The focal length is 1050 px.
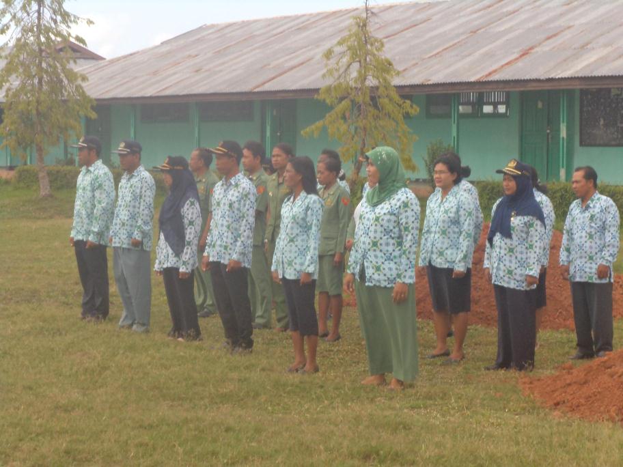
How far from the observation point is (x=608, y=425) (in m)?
6.55

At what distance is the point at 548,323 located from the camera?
11.2 m

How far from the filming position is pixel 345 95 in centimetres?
2159

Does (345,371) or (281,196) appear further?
(281,196)

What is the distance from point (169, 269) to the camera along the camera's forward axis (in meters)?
9.97

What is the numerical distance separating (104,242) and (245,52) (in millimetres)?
20275

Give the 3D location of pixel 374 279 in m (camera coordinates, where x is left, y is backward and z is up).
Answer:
(-0.46, -7.79, -0.34)

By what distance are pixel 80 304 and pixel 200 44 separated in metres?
23.1

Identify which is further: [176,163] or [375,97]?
[375,97]

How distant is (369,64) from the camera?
2019cm

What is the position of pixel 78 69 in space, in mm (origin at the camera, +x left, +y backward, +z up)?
(8161, -36750, 5747)

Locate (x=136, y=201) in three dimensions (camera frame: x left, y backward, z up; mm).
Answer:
(1720, -10352, 320)

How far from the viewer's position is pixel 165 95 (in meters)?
27.0

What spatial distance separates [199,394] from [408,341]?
1588mm

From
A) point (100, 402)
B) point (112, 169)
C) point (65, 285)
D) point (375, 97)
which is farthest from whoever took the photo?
point (112, 169)

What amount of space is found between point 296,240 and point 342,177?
8.16 ft

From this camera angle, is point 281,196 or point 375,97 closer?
point 281,196

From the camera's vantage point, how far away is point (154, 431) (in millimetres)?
6547

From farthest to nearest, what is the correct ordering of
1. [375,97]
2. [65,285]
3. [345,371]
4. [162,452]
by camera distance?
1. [375,97]
2. [65,285]
3. [345,371]
4. [162,452]

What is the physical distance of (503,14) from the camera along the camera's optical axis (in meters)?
26.3

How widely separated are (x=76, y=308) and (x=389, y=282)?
5.31 m

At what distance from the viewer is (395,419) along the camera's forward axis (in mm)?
6711

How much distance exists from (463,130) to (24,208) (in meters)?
10.8
